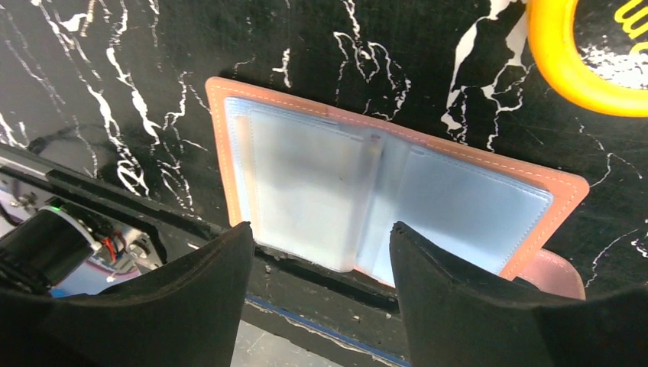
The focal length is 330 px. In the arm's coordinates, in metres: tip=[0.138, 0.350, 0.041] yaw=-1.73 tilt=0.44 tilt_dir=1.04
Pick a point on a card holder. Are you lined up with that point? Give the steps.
Card holder: at (336, 179)
Going straight down, the gripper lands at: (335, 203)
Offset right in the image ≈ 0.001 m
Offset up in the image ≈ 0.015 m
Image right, in the arm's axes = (cos(yaw), sin(yaw)) = (cos(-1.73), sin(-1.73)) = (-0.159, -0.987)
Image up, in the arm's axes = (-sin(yaw), cos(yaw)) = (0.987, -0.159)
Move = offset right * image right + offset up * image up = 0.001 * (-0.159, -0.987) + 0.015 * (0.987, -0.159) = (0.015, -0.003) m
New position = tip + move = (0.138, 0.350) + (0.015, -0.003) = (0.153, 0.347) m
Distance to move = sqrt(0.015^2 + (-0.003)^2) = 0.015 m
Lined up (within 0.02 m)? 0.015 < 0.02, so yes
